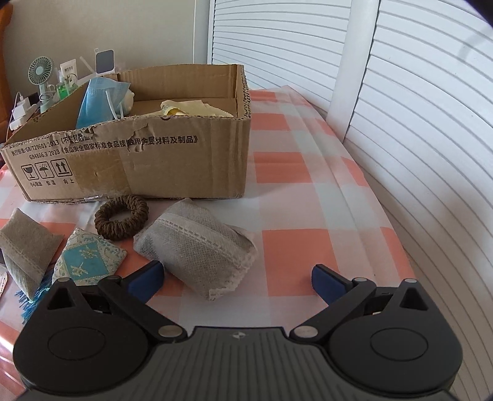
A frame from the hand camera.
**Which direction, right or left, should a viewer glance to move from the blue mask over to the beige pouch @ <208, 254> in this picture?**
right

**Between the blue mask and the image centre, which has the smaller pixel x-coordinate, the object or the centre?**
the object

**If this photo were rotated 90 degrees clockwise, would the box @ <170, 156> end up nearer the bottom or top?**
top

